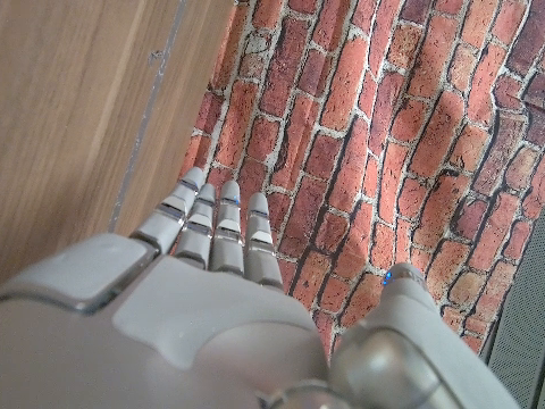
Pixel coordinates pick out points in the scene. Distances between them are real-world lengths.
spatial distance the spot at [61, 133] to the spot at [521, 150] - 85 cm
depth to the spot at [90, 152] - 19 cm
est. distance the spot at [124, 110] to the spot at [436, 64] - 68 cm
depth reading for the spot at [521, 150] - 63 cm
